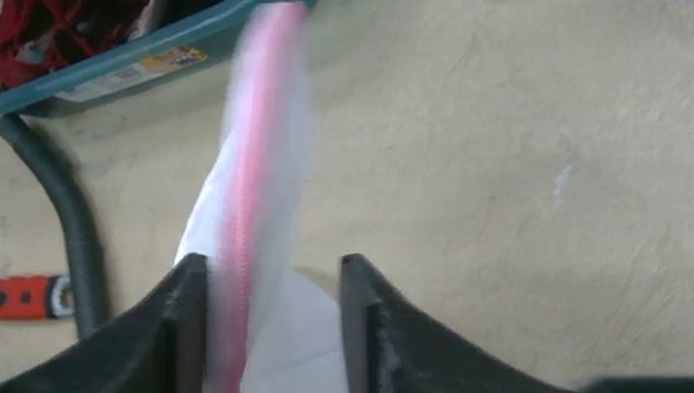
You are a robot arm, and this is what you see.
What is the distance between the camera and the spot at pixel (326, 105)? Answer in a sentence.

From where the picture was taken, the spot at pixel (326, 105) is about 42.7 cm away.

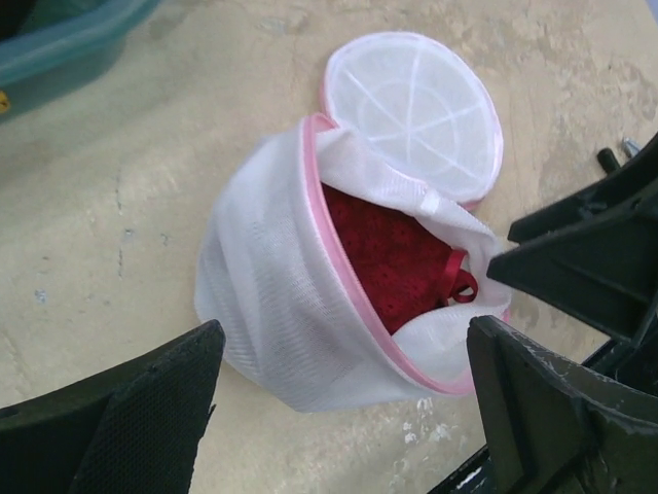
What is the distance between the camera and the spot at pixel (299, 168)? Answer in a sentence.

From where the picture was taken, the spot at pixel (299, 168) is about 19.1 cm away.

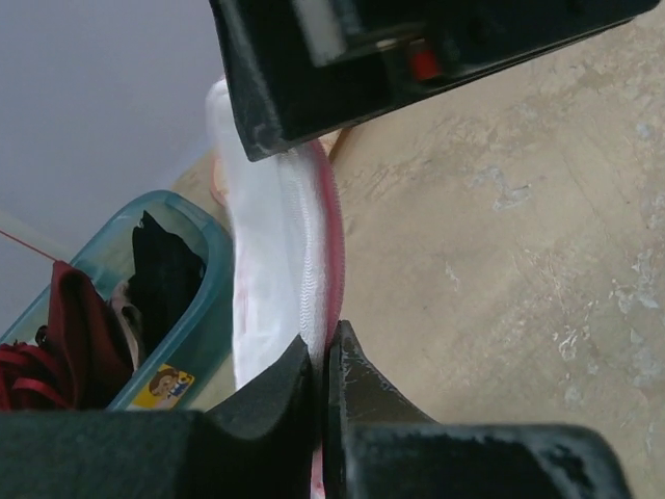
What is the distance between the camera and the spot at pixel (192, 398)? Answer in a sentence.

From where the picture was taken, the spot at pixel (192, 398) is about 42.8 cm away.

